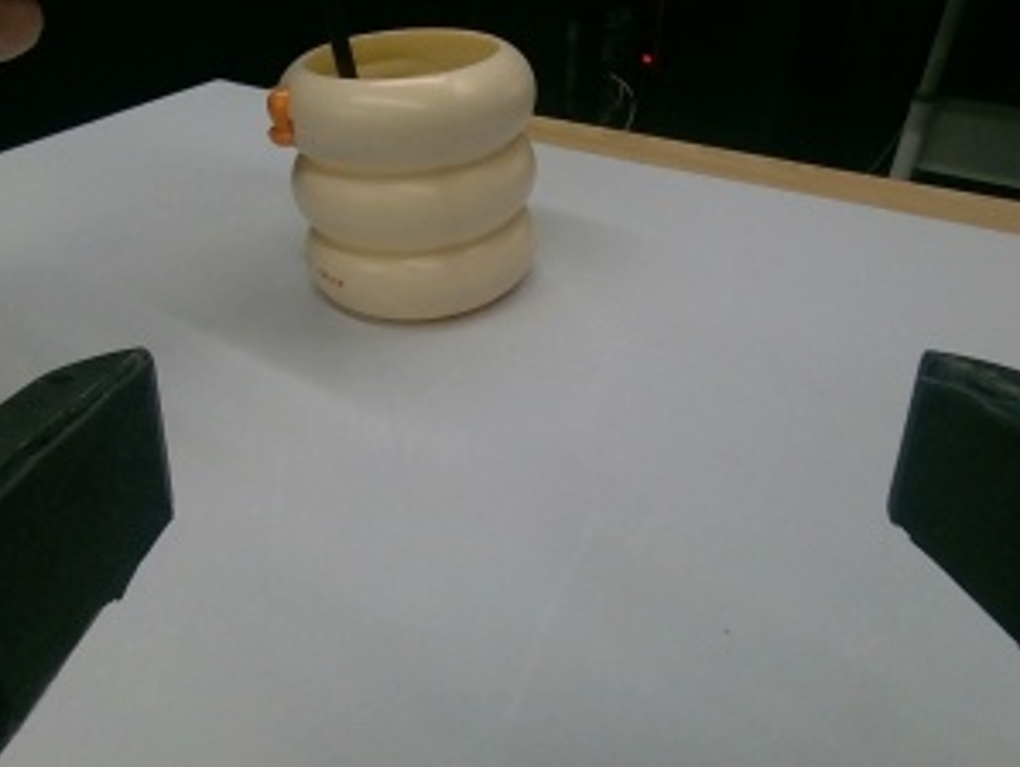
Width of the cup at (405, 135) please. 3.8 inches
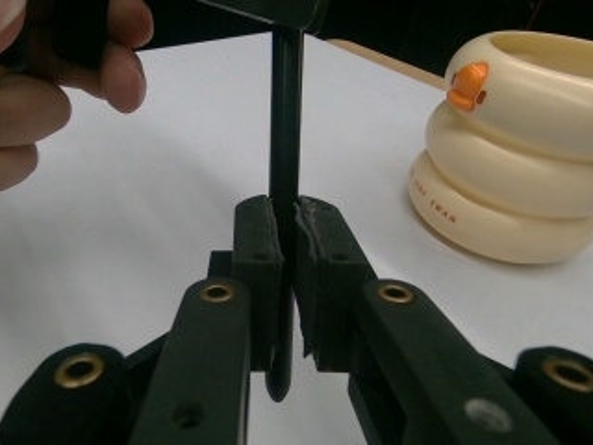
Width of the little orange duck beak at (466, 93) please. 0.6 inches
